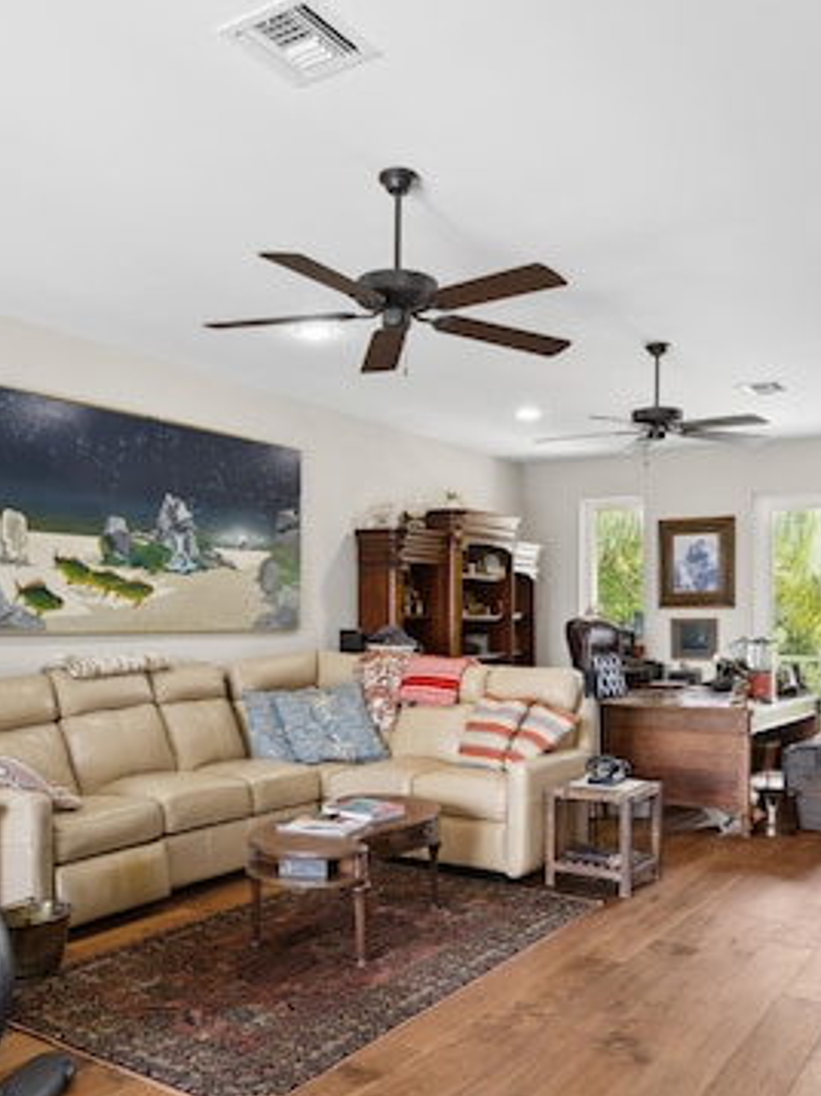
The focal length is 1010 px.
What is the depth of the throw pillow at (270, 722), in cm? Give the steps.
Edge pixels: (253, 690), (273, 760)
Actual span ≈ 38.5 cm
Span in pixels = √((273 - 253)² + (760 - 690)²) = 73 px
Distance = focal length × actual span / span in pixels = 1010 × 38.5 / 73 = 532.7 cm
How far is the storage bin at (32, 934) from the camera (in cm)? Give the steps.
Edge pixels: (36, 899), (36, 978)
Actual span ≈ 26.5 cm
Span in pixels = 978 - 899 = 79 px
Distance = focal length × actual span / span in pixels = 1010 × 26.5 / 79 = 338.8 cm
